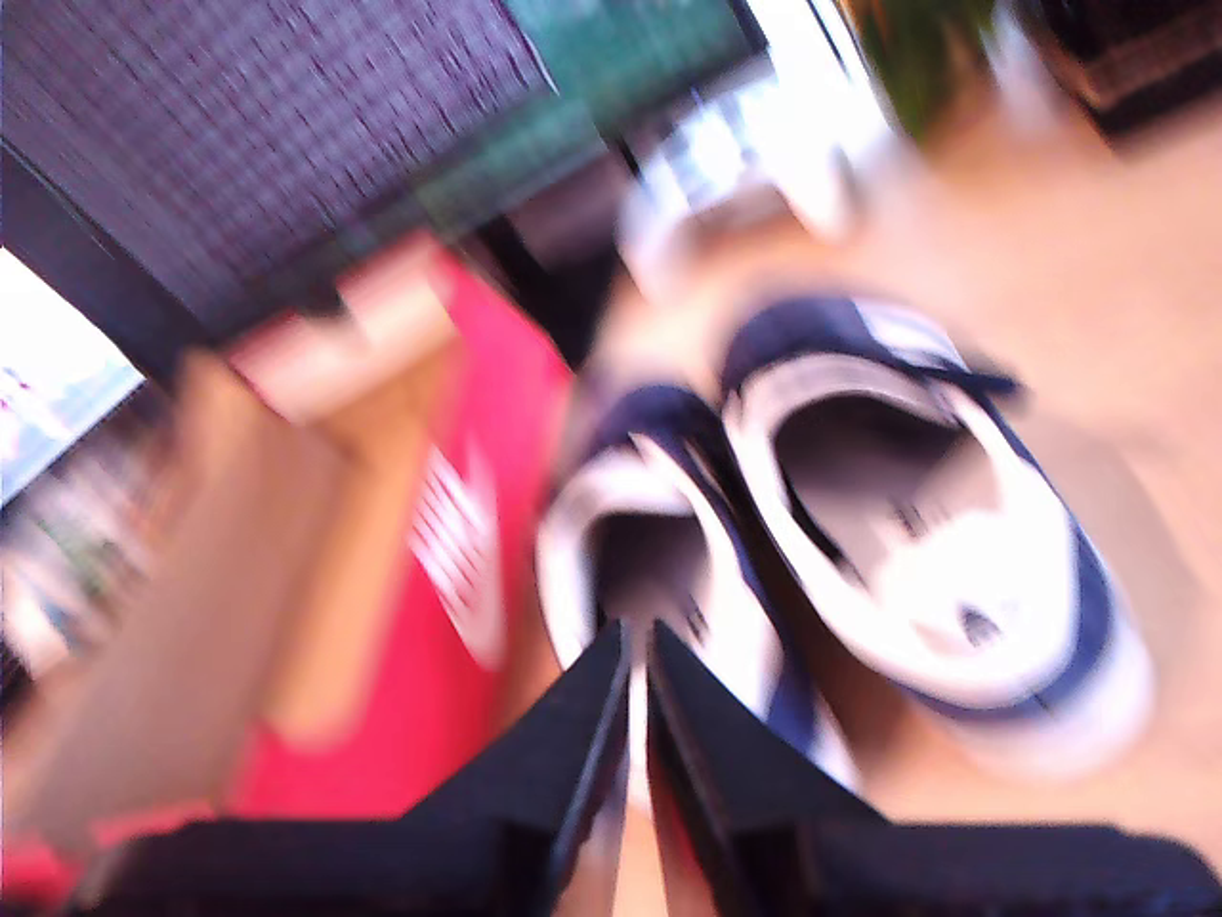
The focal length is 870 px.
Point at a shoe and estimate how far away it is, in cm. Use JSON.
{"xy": [919, 524], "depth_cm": 30.7}
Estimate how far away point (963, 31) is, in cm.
46.7
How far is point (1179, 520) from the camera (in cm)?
28.6
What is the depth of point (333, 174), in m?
0.517
